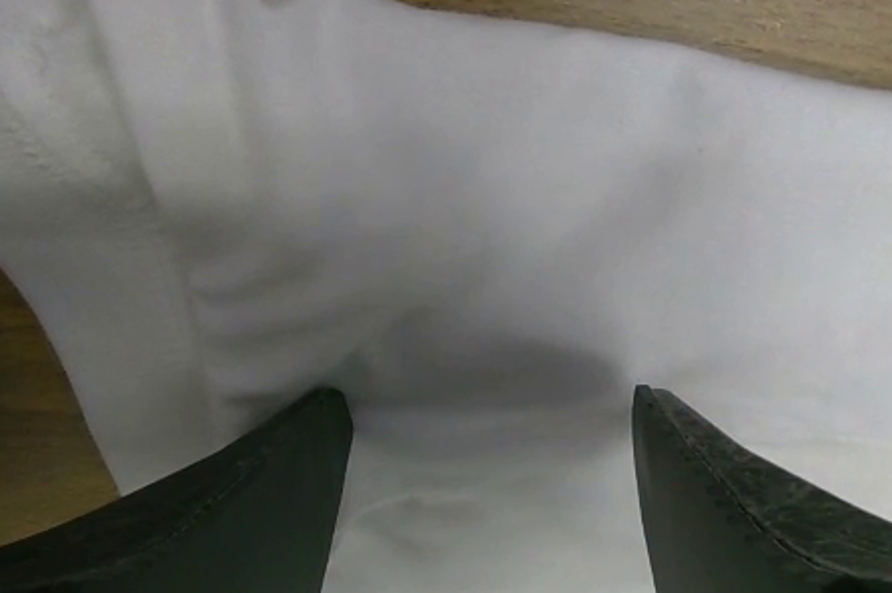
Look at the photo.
I'm aiming for the white cloth at pixel column 253, row 195: left or right from here? Answer: left
Given the gripper's current pointing direction, how far ahead of the fingertips is the white cloth at pixel column 253, row 195? Answer: 1.5cm
